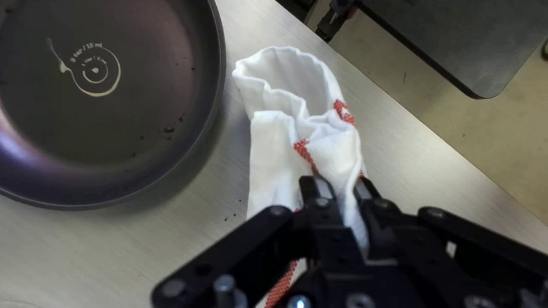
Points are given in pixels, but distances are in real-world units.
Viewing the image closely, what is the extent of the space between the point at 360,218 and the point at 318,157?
0.119ft

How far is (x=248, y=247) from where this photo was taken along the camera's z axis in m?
0.102

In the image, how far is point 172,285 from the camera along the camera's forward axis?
0.086 metres

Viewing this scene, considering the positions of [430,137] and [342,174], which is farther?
[430,137]

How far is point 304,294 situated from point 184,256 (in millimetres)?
346

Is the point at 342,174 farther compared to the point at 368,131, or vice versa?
the point at 368,131

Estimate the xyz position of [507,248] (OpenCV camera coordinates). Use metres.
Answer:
(0.075, 0.030, 0.101)

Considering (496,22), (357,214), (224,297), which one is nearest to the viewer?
(224,297)

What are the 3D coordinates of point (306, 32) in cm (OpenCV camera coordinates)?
(4.0, -14.9, 38.1)

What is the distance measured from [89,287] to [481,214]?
0.507m

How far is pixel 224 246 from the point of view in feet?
0.334

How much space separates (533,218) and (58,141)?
1.969ft

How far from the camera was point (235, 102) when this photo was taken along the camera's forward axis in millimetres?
384

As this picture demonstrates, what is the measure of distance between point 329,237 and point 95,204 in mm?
292

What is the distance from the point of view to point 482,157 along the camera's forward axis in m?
1.354

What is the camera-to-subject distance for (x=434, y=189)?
1.310 ft

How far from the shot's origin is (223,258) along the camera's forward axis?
0.316 ft

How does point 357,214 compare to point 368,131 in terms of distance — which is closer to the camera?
point 357,214

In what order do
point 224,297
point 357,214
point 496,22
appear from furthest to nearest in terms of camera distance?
point 496,22, point 357,214, point 224,297

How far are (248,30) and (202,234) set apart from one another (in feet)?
0.845

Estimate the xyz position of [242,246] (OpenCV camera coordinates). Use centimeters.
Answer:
(-1.0, 3.0, 10.2)

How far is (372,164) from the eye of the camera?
39.4cm

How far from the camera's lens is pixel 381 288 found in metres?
0.086
